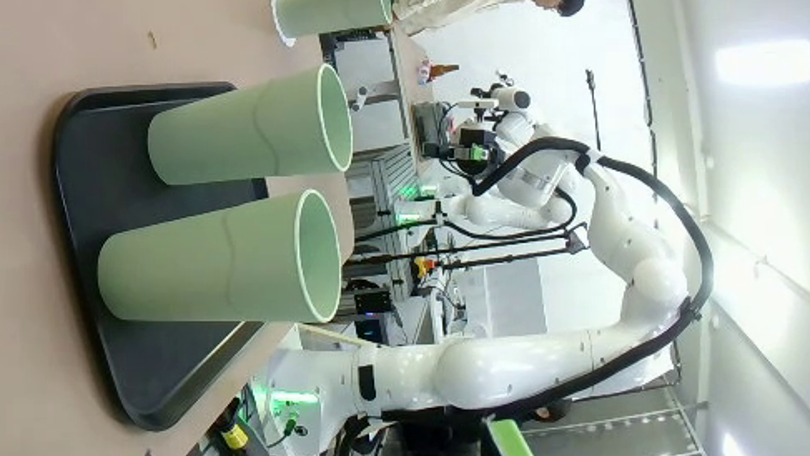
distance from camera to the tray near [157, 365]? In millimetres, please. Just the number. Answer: 459
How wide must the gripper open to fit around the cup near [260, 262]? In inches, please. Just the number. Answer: 2.7
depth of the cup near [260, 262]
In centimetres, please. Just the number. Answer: 35.1
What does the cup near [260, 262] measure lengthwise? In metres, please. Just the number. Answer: 0.168
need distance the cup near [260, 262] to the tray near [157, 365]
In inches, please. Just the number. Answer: 6.7
